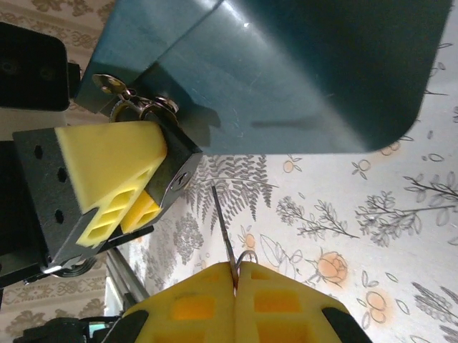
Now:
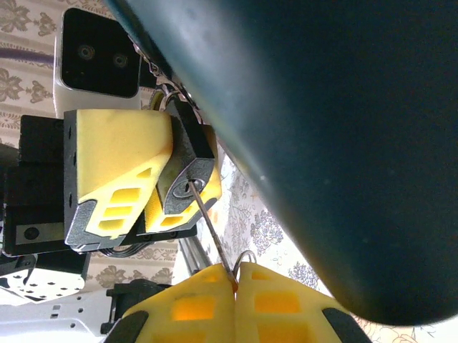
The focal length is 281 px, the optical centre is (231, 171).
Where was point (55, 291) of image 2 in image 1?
out of view
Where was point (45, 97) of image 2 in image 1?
out of view
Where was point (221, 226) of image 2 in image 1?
[146, 241]
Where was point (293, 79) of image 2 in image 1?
moved
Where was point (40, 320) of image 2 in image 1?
out of view
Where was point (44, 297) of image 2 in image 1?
out of view
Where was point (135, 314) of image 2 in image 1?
on the gripper
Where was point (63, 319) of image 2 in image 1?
out of view
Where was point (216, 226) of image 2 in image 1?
[141, 241]
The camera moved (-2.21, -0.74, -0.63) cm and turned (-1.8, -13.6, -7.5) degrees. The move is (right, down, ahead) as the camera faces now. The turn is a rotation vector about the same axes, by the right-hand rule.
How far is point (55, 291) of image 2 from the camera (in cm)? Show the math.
Same point in image 1: out of view, so can't triangulate
Depth ≈ 24.1 cm
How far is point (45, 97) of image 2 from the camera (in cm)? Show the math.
Same point in image 1: out of view, so can't triangulate
Depth ≈ 60.5 cm
